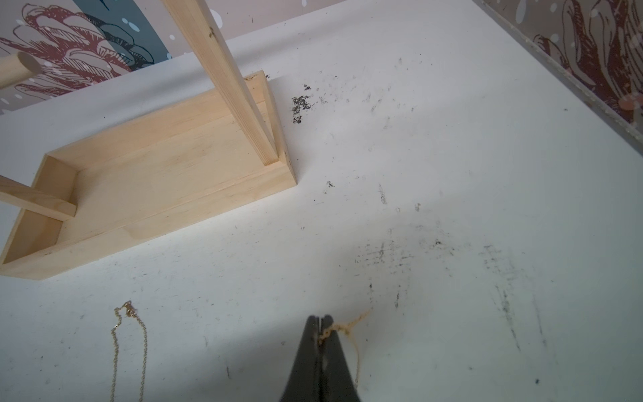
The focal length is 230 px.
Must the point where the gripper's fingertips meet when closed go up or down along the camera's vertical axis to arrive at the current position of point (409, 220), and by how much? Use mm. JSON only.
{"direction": "up", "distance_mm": 32}

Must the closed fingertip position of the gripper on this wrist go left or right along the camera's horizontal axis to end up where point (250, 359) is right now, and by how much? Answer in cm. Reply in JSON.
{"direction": "left", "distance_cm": 5.6}

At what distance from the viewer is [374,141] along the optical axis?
0.830ft

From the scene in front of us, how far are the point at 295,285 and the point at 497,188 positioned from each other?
0.199 meters

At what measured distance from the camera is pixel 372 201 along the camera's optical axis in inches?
8.71

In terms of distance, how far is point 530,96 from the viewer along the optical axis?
241 mm

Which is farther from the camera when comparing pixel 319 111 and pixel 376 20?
pixel 376 20

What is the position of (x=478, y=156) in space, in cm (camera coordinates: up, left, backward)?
(3.8, -15.7, -22.2)

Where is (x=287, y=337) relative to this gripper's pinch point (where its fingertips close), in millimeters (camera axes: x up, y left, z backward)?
(-54, 26, -87)

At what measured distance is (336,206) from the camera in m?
0.226

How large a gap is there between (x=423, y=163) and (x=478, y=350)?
0.151 metres

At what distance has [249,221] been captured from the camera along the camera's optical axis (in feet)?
0.777

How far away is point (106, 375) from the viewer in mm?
194

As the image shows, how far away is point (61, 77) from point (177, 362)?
57.8cm

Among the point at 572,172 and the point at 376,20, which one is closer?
the point at 572,172

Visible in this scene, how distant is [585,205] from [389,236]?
0.525ft

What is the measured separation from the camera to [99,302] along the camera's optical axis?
0.226 metres

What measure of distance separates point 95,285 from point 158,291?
0.258 feet

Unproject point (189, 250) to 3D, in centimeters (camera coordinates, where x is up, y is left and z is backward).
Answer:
(-5.0, 13.6, -23.5)

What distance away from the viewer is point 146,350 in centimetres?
19.7

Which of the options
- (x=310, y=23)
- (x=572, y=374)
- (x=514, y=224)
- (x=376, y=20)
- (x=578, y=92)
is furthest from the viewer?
(x=310, y=23)

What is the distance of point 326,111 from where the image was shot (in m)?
0.287

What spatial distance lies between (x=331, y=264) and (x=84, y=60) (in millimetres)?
590

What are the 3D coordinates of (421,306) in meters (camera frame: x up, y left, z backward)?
(-0.078, -0.079, -0.175)

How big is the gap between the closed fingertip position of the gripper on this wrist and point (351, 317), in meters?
0.096

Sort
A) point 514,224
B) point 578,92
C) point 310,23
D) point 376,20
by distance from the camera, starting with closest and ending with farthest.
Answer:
point 514,224
point 578,92
point 376,20
point 310,23
